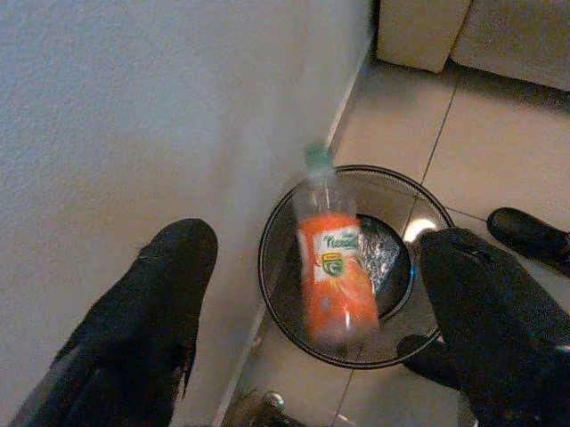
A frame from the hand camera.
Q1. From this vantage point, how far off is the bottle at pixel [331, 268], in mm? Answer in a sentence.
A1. The estimated depth of the bottle at pixel [331, 268] from the camera is 390 millimetres.

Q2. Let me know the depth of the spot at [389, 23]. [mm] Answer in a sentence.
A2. Seen from the camera, the spot at [389, 23] lies at a depth of 637 millimetres.

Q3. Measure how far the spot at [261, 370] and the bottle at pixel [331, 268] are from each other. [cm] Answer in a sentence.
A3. The actual distance between the spot at [261, 370] and the bottle at pixel [331, 268] is close to 37.1 centimetres.

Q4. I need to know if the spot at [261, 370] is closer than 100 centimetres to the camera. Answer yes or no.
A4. Yes.

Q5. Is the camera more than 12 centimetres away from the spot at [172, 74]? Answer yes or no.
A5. Yes.

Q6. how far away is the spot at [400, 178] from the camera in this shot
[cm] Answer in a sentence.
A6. Measured from the camera, the spot at [400, 178] is 49.7 centimetres away.

